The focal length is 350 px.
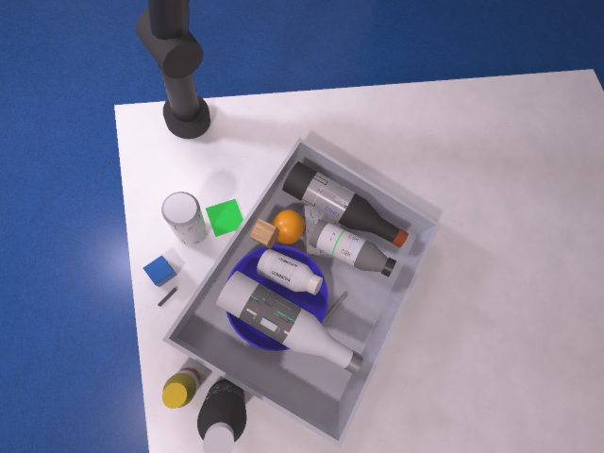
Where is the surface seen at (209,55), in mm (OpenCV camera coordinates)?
(-395, -736, 1511)

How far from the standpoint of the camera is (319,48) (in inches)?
63.93

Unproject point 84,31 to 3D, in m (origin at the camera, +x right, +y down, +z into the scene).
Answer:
(-0.889, -0.796, 1.436)

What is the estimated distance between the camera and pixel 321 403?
0.586m

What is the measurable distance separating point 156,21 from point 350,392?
1.975 ft

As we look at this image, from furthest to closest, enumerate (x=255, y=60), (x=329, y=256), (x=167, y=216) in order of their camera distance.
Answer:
(x=255, y=60)
(x=329, y=256)
(x=167, y=216)

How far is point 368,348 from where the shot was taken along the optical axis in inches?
23.72

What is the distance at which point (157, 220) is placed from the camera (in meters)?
0.623

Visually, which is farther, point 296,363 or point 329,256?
point 329,256

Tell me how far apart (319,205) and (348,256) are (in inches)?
4.10

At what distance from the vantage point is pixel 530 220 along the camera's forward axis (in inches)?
30.10

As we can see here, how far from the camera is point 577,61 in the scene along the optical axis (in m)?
1.907

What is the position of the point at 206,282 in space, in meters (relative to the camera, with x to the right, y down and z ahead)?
(-0.146, 0.086, 0.538)

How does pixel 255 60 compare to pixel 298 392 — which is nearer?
pixel 298 392

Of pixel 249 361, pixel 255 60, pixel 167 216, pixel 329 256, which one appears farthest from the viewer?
pixel 255 60

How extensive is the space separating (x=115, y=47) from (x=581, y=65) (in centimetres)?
233.1

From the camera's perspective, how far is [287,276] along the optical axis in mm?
559

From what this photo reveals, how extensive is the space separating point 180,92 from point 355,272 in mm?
432

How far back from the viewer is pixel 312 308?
0.610 meters

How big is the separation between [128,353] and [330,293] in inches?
33.55

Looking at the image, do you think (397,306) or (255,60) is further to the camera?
(255,60)

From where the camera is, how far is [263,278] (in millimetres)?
621

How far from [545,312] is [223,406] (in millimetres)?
654
